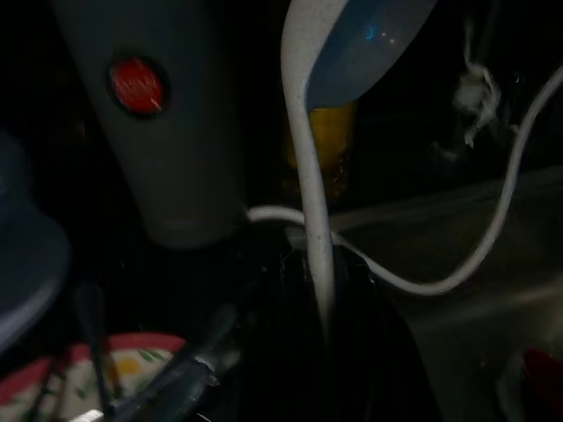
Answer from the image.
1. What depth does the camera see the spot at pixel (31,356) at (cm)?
The camera is 24.2 cm from the spot at pixel (31,356).
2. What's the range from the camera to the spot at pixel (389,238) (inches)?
I'd say 16.4 in.
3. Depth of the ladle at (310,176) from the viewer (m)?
It's roughly 0.091 m from the lens.
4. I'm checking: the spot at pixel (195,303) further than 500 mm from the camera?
no
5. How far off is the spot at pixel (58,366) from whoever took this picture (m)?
It's roughly 0.219 m from the lens.
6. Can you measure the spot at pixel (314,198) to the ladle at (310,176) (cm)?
That's roughly 0.6 cm.
